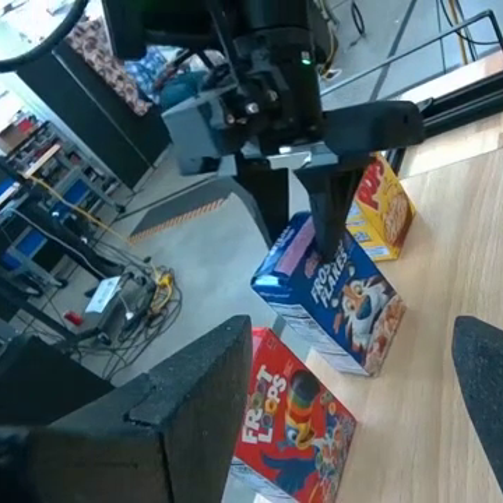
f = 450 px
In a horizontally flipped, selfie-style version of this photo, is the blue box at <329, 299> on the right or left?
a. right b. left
b
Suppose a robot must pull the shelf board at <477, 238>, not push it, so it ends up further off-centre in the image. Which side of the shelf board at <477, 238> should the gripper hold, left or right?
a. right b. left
a
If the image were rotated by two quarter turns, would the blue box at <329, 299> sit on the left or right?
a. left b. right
a
